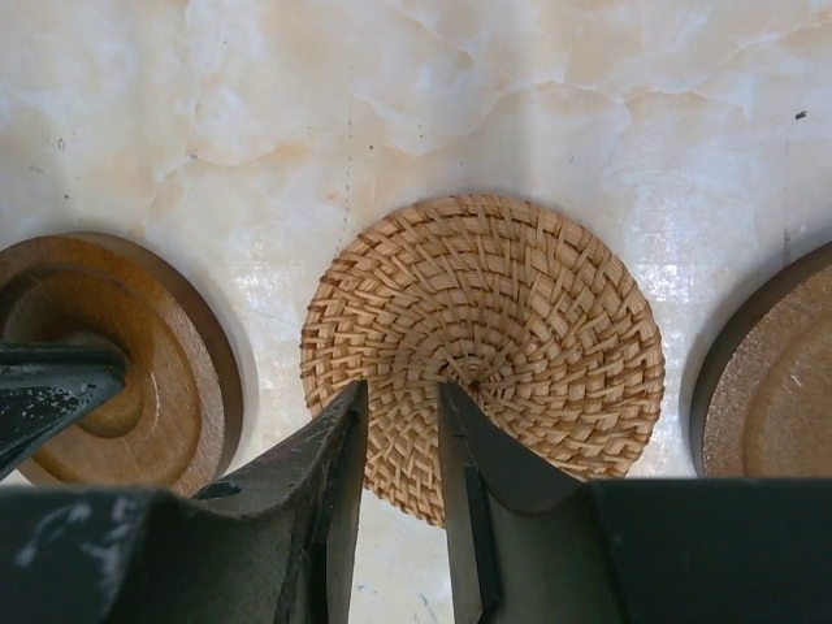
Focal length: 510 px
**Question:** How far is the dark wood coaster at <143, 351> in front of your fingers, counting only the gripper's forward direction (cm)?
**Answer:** 2.0 centimeters

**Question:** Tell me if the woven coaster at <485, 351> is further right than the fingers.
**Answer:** Yep

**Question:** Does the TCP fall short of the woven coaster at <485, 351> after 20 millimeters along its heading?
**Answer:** Nope

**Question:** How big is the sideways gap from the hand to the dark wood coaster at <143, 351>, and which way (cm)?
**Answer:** Left: 8.8 centimeters

